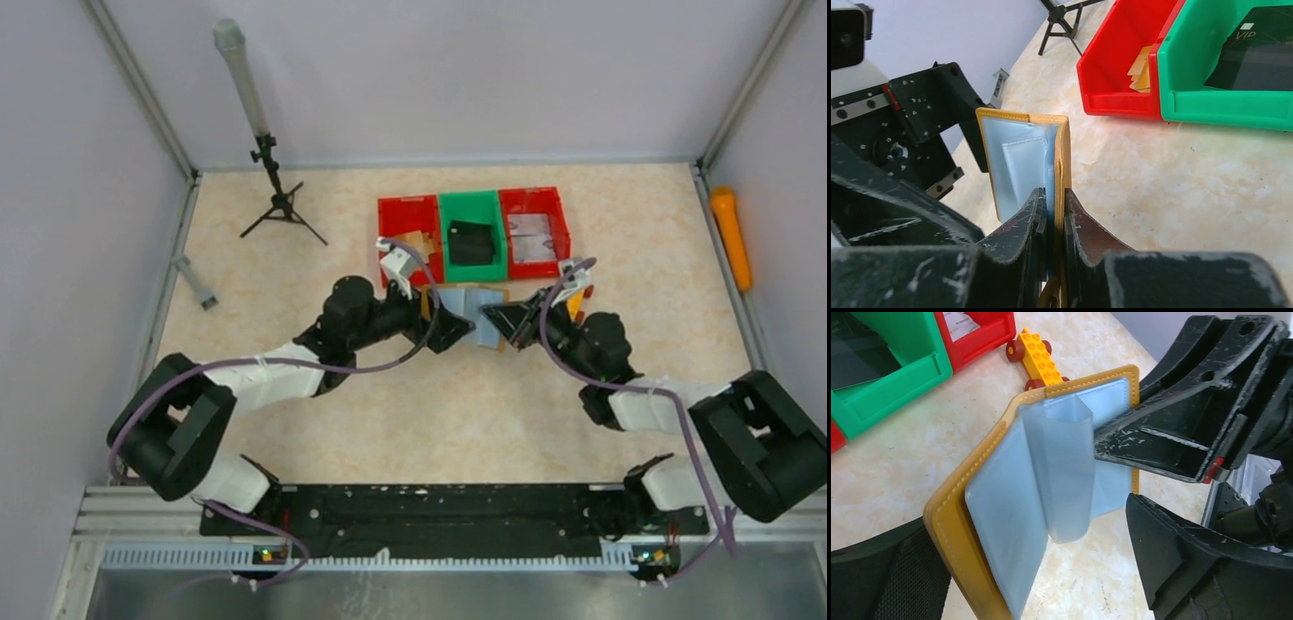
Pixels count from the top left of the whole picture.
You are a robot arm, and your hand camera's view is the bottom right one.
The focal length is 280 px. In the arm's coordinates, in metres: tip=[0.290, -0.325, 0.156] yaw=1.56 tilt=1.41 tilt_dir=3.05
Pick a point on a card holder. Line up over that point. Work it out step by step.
Card holder: pixel (1029, 485)
Where the gripper would land: (1044, 505)
Offset right in the image ≈ -0.014 m
Offset up in the image ≈ 0.005 m
Image right, in the arm's axes = (cos(yaw), sin(yaw)) = (cos(1.56), sin(1.56)) = (0.011, 1.000)
Image up, in the arm's axes = (-sin(yaw), cos(yaw)) = (-1.000, 0.011)
Move = offset right × image right + offset up × image up = -0.014 × (0.011, 1.000) + 0.005 × (-1.000, 0.011) = (-0.005, -0.014) m
Target = tip + move = (0.290, -0.325) + (-0.005, -0.014) = (0.285, -0.339) m
Distance to move = √((-0.005)² + (-0.014)²) = 0.015 m
Lined up before the move (within 0.02 m)? 0.015 < 0.02, so yes
